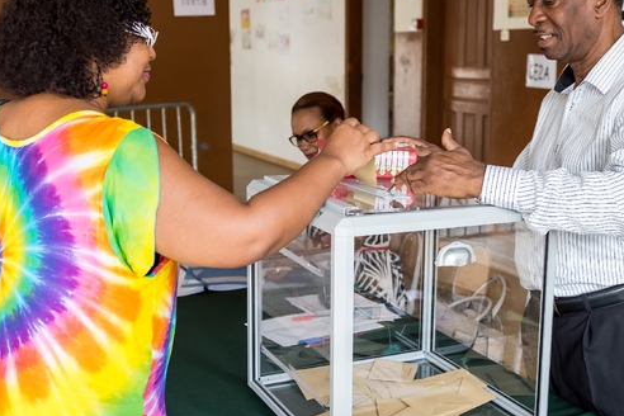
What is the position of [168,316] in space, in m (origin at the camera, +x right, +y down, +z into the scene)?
(-0.20, 0.15, 1.07)

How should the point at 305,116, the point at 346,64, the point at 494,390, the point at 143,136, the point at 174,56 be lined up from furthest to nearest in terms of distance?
1. the point at 346,64
2. the point at 174,56
3. the point at 305,116
4. the point at 494,390
5. the point at 143,136

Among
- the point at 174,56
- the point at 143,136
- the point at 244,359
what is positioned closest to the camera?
the point at 143,136

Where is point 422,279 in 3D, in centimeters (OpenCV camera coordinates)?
(23, 15, 160)

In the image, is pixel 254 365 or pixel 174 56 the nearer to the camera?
pixel 254 365

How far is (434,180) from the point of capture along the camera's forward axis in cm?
133

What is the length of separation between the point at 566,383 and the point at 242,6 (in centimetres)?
912

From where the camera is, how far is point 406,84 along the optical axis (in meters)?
6.93

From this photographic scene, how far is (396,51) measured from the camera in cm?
702

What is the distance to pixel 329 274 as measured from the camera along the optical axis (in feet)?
3.92

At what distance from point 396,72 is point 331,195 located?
234 inches

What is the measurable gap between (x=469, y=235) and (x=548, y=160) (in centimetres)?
51

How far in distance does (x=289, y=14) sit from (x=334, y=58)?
120cm

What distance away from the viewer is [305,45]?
28.2 ft

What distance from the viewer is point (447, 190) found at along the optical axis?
4.34ft

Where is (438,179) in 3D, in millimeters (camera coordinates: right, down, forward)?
(220, -50, 1332)

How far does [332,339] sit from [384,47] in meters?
6.76

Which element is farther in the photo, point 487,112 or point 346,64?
point 346,64

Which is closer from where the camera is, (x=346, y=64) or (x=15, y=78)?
(x=15, y=78)

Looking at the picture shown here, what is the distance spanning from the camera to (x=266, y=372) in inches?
61.1

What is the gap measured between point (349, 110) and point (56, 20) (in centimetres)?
699

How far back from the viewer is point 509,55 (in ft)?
18.2

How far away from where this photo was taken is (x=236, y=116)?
1073cm
